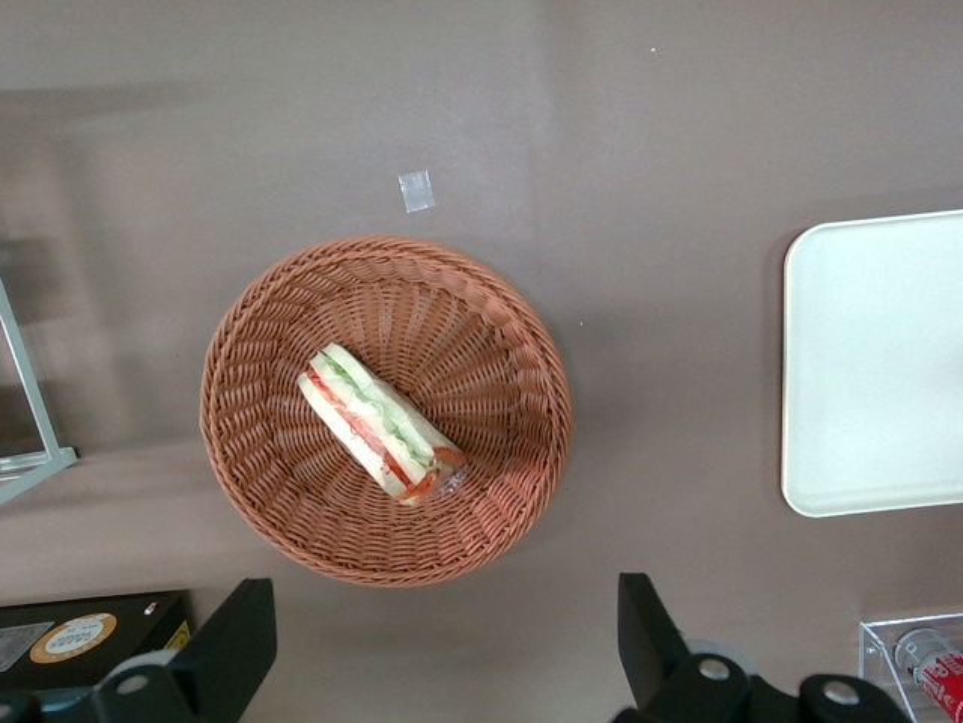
<question>From where this photo was taken, how far away is the sandwich in centimetres? Tell me briefly.</question>
<answer>The depth is 42.9 centimetres.</answer>
<question>will need to grip the round reddish-brown basket, how wide is it
In centimetres, please. Tell me briefly.</question>
<answer>Best guess: 29.5 centimetres.</answer>
<question>how far away is the small tape scrap from the camera in this shot
In centimetres, please. Tell me briefly.</question>
<answer>Looks like 48.1 centimetres.</answer>
<question>How far does the round reddish-brown basket lie from the point of view of this shot in centimetres? Tell me briefly.</question>
<answer>Depth: 50.5 centimetres.</answer>
<question>depth from camera for the cream tray
In centimetres, please. Tell me briefly.</question>
<answer>Roughly 51.4 centimetres.</answer>
